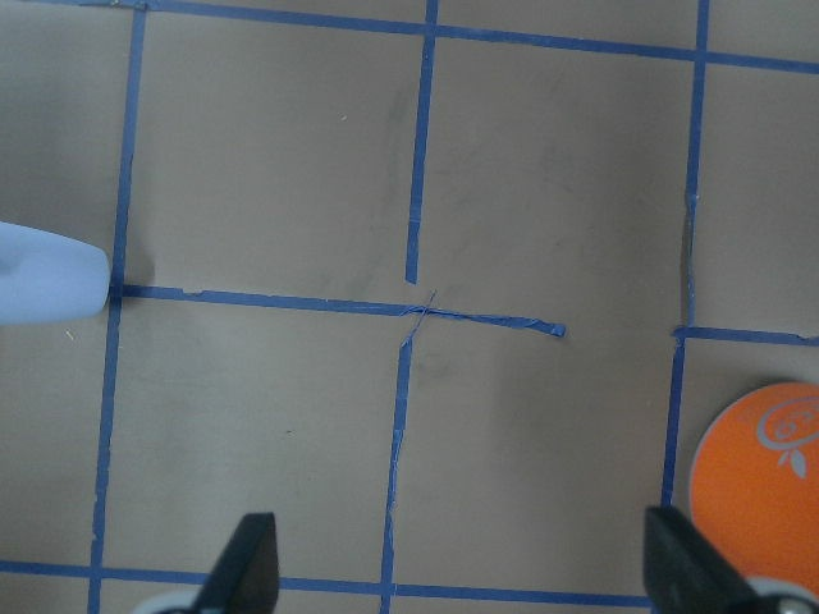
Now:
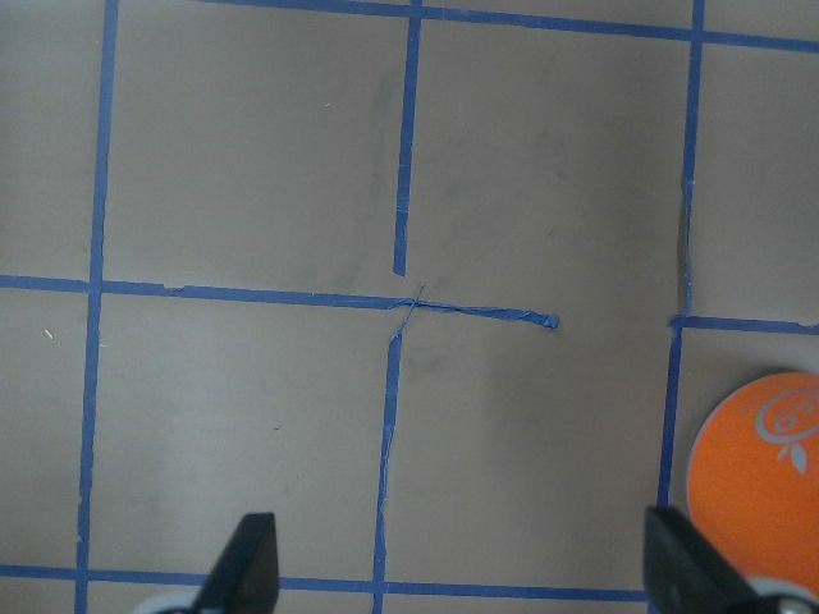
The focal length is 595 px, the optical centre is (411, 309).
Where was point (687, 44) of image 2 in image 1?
[691, 64]
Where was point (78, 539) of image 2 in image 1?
[93, 537]
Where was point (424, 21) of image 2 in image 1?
[438, 39]
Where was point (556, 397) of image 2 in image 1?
[562, 403]
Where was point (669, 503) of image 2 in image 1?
[671, 505]
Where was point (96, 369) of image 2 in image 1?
[115, 370]
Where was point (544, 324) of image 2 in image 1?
[551, 332]
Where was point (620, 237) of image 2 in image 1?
[625, 249]
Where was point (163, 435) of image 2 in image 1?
[178, 436]
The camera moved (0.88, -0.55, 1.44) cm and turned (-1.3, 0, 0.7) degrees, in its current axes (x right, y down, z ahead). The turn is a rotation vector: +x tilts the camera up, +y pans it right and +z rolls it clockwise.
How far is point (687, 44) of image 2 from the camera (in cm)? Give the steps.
Same point in image 1: (691, 64)
Lens distortion: small
Corrected for the turn = (691, 64) rotated by (1.3, 0, -0.7) degrees = (691, 45)
Parallax in x = 691 - 687 = 4 px, too small to triangulate
Depth by eye ≈ 49.1 cm
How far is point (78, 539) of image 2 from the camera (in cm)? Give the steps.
Same point in image 1: (93, 537)
Lens distortion: small
Corrected for the turn = (93, 537) rotated by (1.3, 0, -0.7) degrees = (98, 525)
Parallax in x = 98 - 78 = 20 px
Pixels from centre = 98 - 411 = -313 px
Depth = (focal length · move right - pixels from centre · move ahead) / parallax = (595 · 0.88 - (-313) · 1.44) / 20 = (523.6 - (-450.72)) / 20 = 974.32 / 20 = 48.7 cm
